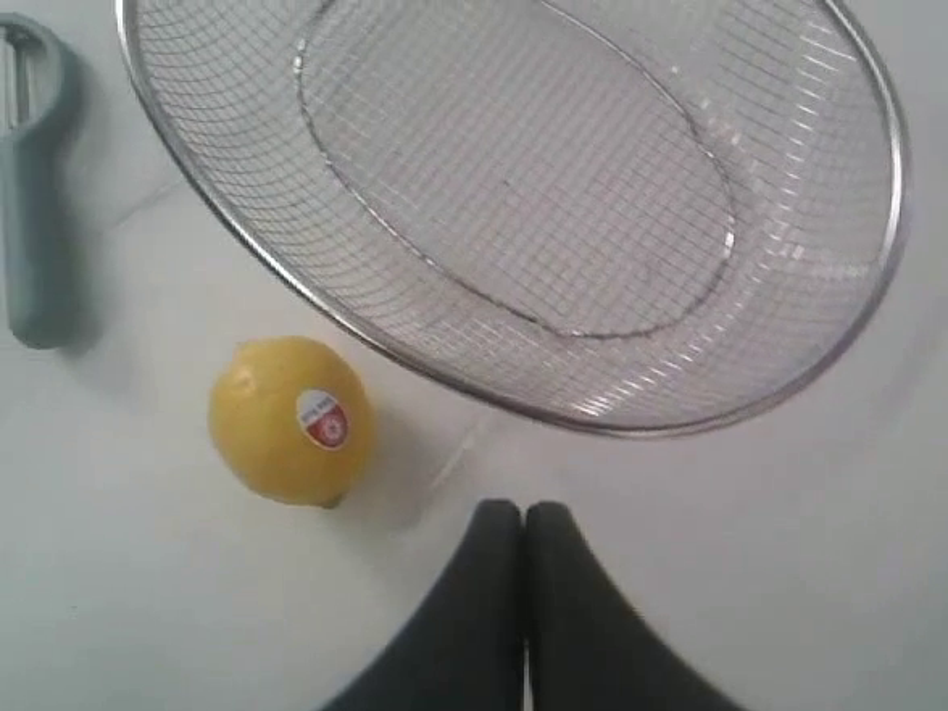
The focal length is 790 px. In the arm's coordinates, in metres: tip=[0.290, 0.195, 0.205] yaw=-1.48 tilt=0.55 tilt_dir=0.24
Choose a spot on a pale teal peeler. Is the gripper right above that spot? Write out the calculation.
Pale teal peeler: at (37, 241)
Spot straight below the gripper: (549, 529)
Gap right in the image ≈ -0.219 m
Gap up in the image ≈ 0.116 m
Image right, in the arm's axes = (cos(yaw), sin(yaw)) = (cos(-1.48), sin(-1.48)) = (0.091, -0.996)
Image up, in the arm's axes = (-sin(yaw), cos(yaw)) = (0.996, 0.091)
Move = gap right * image right + gap up * image up = -0.219 * (0.091, -0.996) + 0.116 * (0.996, 0.091) = (0.096, 0.229) m
Target = tip + move = (0.290, 0.195) + (0.096, 0.229) = (0.386, 0.424) m
Length of the move = sqrt(0.096^2 + 0.229^2) = 0.248 m
Lined up (within 0.02 m)? 0.248 >= 0.02, so no
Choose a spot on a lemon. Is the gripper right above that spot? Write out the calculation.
Lemon: at (292, 423)
Spot straight below the gripper: (549, 529)
Gap right in the image ≈ -0.087 m
Gap up in the image ≈ 0.036 m
Image right, in the arm's axes = (cos(yaw), sin(yaw)) = (cos(-1.48), sin(-1.48)) = (0.091, -0.996)
Image up, in the arm's axes = (-sin(yaw), cos(yaw)) = (0.996, 0.091)
Move = gap right * image right + gap up * image up = -0.087 * (0.091, -0.996) + 0.036 * (0.996, 0.091) = (0.028, 0.090) m
Target = tip + move = (0.290, 0.195) + (0.028, 0.090) = (0.318, 0.285) m
Length of the move = sqrt(0.028^2 + 0.090^2) = 0.094 m
Lined up (within 0.02 m)? 0.094 >= 0.02, so no
